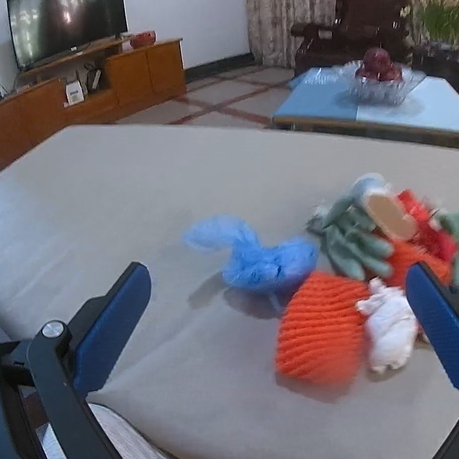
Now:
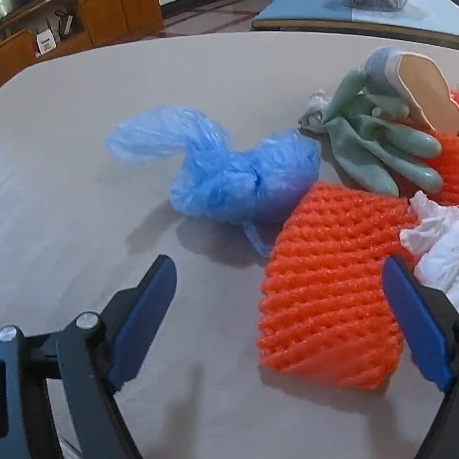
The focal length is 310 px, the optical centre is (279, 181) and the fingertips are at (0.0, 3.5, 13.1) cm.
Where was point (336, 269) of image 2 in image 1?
[320, 320]
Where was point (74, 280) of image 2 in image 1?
[149, 323]
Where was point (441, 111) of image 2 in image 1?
[398, 225]
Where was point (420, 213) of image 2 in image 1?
[372, 291]
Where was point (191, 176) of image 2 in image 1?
[237, 263]
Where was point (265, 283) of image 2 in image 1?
[281, 326]
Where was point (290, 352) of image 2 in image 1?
[293, 363]
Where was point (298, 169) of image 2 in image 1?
[303, 263]
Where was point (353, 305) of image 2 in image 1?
[329, 339]
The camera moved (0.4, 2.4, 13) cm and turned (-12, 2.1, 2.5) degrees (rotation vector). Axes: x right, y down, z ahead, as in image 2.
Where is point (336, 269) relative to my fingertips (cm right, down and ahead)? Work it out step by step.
Same point in image 1: (320, 320)
Lens distortion: too large to triangulate
Depth by eye ≈ 14.0 cm
Right of the camera ≈ 2.7 cm
Down from the camera ≈ 4.2 cm
From the fingertips = (right, down, depth) - fingertips = (2.7, 4.2, 14.0) - (0.0, 3.5, 13.1) = (2.7, 0.7, 0.9) cm
Between the fingers? maybe
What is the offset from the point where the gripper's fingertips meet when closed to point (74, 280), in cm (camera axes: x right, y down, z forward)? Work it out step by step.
Same point in image 1: (149, 323)
Lens distortion: too large to triangulate
Depth by eye ≈ 18.3 cm
Right of the camera ≈ -15.2 cm
Down from the camera ≈ 7.3 cm
From the fingertips = (right, down, depth) - fingertips = (-15.2, 7.3, 18.3) - (0.0, 3.5, 13.1) = (-15.2, 3.8, 5.2) cm
Between the fingers? no
